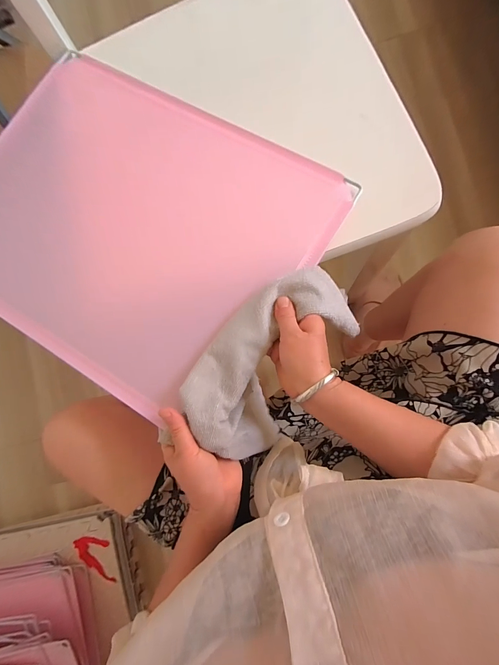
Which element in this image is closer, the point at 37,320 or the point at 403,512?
the point at 403,512

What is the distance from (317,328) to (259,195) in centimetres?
22.7

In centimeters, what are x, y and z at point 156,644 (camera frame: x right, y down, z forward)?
(-5.4, 18.4, 16.6)

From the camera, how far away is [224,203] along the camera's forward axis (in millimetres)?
453

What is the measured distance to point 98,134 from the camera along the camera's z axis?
0.426 metres

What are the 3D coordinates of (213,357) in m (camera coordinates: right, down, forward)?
(-0.036, 0.028, 0.316)

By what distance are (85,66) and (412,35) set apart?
0.926 metres

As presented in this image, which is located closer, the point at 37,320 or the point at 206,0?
the point at 37,320

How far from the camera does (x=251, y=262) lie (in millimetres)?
469

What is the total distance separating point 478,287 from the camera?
1.144 ft

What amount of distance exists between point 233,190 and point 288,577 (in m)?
0.435

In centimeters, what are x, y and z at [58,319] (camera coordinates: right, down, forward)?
(-23.8, -1.3, 39.9)

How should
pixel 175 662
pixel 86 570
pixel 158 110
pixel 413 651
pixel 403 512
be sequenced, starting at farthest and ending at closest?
pixel 86 570
pixel 158 110
pixel 403 512
pixel 175 662
pixel 413 651

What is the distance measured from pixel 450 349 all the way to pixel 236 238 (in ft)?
1.032

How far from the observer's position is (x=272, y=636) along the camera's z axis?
159 millimetres

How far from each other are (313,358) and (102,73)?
44.8 cm

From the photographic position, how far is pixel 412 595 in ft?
0.460

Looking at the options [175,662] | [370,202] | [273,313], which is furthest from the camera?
[370,202]

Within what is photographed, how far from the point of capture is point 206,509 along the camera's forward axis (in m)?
0.281

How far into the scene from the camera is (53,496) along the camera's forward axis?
833 mm

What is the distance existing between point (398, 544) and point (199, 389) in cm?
20.3

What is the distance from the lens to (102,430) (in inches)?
15.61

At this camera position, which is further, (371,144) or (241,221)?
(241,221)
